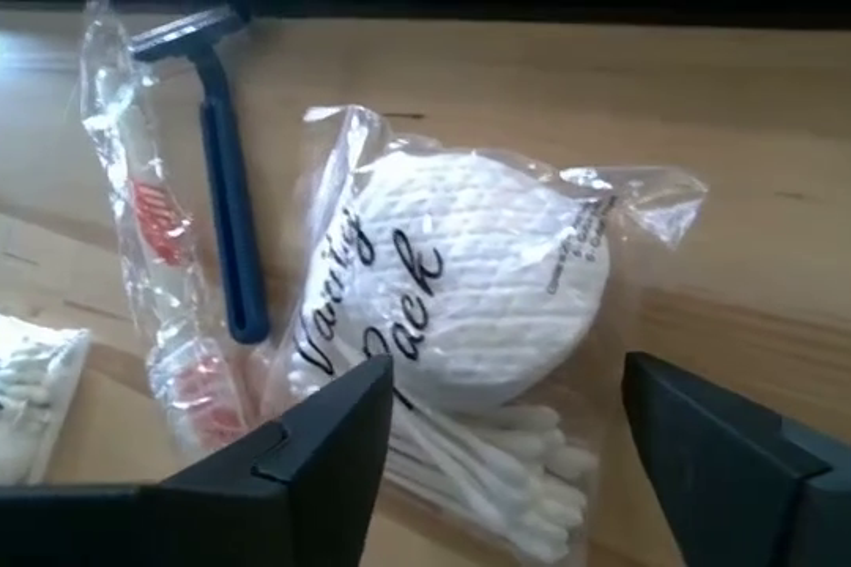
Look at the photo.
| offset to the wrapped toothbrush at (152,252), gripper frame | Left 114 millimetres, then up 7 millimetres, then forward 61 millimetres |
| offset to the blue razor at (226,189), gripper frame | Left 88 millimetres, then up 27 millimetres, then forward 65 millimetres |
